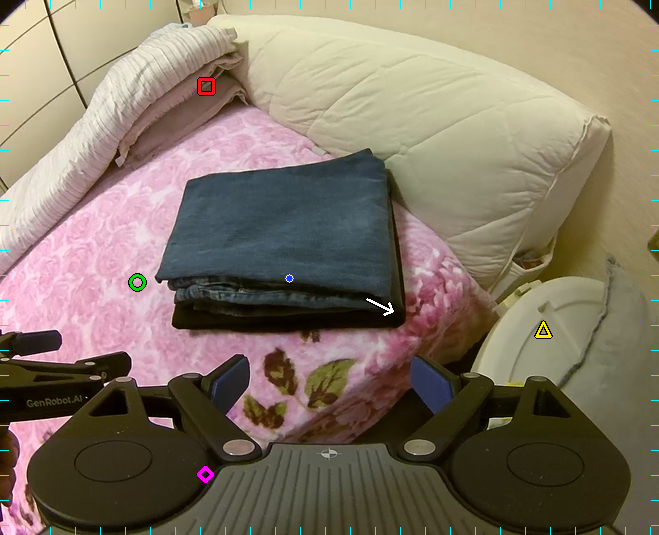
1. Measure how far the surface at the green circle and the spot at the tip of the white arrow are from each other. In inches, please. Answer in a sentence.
From the surface at the green circle to the spot at the tip of the white arrow it is 18 inches.
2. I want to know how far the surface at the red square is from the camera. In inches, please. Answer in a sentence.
The surface at the red square appears at a camera distance of 28 inches.
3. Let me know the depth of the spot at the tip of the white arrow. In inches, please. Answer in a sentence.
Looking through the camera, the spot at the tip of the white arrow is about 15 inches away.
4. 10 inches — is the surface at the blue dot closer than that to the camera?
no
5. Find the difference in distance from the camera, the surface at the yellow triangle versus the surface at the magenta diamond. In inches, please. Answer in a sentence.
With the surface at the magenta diamond set to zero depth, the surface at the yellow triangle sits at 12 inches.
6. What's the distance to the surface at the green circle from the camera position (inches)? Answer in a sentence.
In camera coordinates, the surface at the green circle has a depth of 20 inches.
